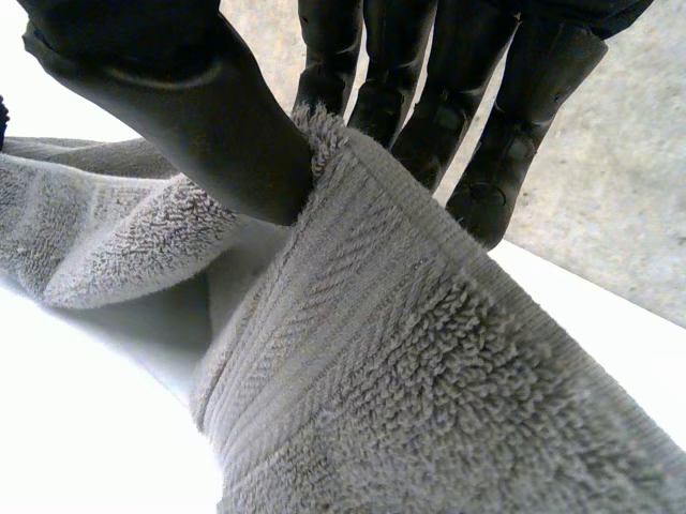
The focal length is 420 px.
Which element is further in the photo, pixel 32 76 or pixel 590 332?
pixel 32 76

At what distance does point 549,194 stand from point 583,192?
1.73 inches

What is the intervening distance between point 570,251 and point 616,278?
0.230 ft

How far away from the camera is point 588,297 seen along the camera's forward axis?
0.577 metres

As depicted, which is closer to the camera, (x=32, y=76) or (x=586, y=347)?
(x=586, y=347)

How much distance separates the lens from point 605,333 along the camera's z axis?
51.7 centimetres

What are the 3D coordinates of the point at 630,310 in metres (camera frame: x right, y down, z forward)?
(0.399, 0.077, 0.572)

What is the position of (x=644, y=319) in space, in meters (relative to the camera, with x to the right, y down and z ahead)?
(0.409, 0.089, 0.560)

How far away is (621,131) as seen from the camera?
1.773 feet

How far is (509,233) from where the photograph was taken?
0.659 meters

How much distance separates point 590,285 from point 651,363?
14.5 centimetres

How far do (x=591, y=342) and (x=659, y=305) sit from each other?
0.521 ft

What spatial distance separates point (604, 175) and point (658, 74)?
0.129 m

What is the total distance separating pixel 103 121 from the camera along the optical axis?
65.9 centimetres

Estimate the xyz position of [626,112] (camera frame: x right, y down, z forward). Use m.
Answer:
(0.365, -0.179, 0.532)

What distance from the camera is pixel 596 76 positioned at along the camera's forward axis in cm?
53.8

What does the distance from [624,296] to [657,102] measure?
0.848 feet

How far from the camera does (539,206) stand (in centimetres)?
62.2

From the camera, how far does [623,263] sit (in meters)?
0.581

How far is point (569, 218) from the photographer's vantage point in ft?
1.983
